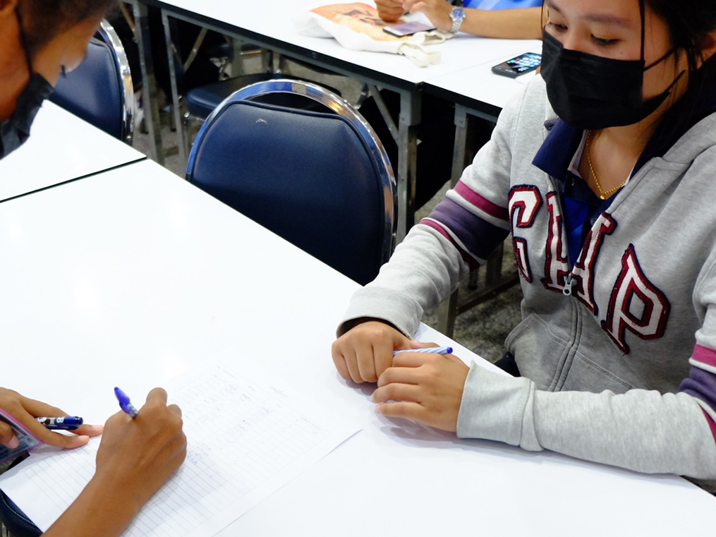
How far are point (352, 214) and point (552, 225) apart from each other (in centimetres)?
46

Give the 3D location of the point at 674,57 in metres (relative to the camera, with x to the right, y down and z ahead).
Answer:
(0.36, -0.24, 0.93)

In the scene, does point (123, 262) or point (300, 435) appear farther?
point (123, 262)

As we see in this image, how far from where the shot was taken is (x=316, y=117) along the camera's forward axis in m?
1.44

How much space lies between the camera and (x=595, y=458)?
0.84 m

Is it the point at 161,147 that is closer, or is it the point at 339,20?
the point at 339,20

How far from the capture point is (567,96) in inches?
39.4

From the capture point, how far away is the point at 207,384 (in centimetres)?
95

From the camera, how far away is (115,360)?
1002mm

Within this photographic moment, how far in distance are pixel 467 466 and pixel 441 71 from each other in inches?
57.2

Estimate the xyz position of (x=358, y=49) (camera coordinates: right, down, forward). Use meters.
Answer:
(0.00, -0.63, 2.28)

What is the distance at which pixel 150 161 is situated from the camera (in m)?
1.57

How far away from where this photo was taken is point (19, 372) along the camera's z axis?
976mm

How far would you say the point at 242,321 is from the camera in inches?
42.7

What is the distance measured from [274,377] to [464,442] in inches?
9.8

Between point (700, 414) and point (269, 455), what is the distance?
46cm

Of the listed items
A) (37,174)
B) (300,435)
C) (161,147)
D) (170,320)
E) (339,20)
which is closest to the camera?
(300,435)

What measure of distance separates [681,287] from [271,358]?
1.69ft

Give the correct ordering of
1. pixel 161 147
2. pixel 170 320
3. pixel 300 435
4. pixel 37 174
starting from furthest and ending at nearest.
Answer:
pixel 161 147
pixel 37 174
pixel 170 320
pixel 300 435

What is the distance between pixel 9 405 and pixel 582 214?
0.77 m

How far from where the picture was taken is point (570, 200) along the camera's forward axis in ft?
3.61

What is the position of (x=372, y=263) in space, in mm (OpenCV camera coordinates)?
(28, -9, 1499)
